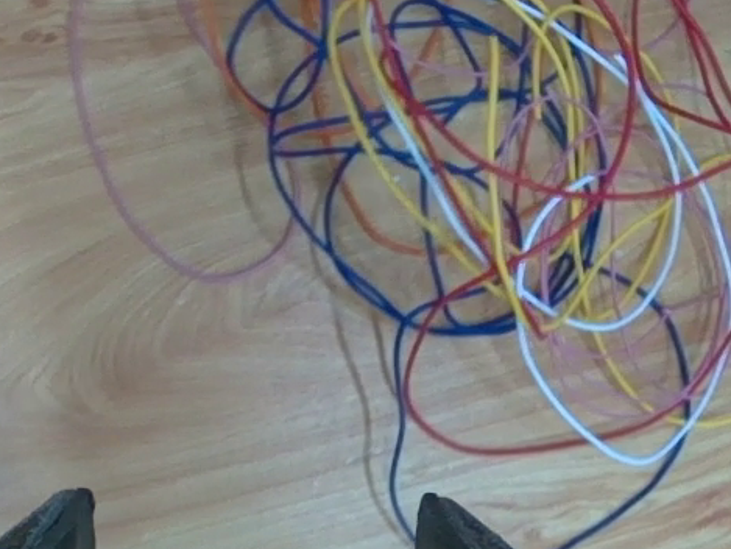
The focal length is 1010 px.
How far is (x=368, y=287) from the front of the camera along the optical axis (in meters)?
0.329

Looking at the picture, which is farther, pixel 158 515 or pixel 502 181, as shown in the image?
pixel 502 181

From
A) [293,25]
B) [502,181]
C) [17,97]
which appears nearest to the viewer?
[17,97]

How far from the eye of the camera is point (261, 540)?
31.7 centimetres

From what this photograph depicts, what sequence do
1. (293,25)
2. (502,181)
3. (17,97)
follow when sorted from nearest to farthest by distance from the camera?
(17,97) < (293,25) < (502,181)

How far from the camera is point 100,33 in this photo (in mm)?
309

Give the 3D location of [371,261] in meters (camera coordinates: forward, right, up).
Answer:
(0.332, 0.001, 0.004)

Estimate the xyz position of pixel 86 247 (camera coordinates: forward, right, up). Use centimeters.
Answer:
(30.5, -8.5, 0.8)

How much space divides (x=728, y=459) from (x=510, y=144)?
13.8cm

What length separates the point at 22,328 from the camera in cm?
29.8

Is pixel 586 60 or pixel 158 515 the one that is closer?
pixel 158 515

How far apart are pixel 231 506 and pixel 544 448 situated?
0.358ft

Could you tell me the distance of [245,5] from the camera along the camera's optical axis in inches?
12.73

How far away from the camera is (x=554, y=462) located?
0.349 meters

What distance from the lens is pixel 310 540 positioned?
0.322m

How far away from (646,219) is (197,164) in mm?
152

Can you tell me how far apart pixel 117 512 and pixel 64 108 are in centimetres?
12.4

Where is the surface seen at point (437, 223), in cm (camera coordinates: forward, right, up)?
(33.8, 2.2, 1.6)

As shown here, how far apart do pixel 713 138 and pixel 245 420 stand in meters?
0.190

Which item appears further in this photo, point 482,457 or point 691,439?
point 691,439

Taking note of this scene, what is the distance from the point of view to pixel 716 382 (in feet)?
1.156

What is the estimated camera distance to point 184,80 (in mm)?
316

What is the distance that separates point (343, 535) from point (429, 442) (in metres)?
0.042
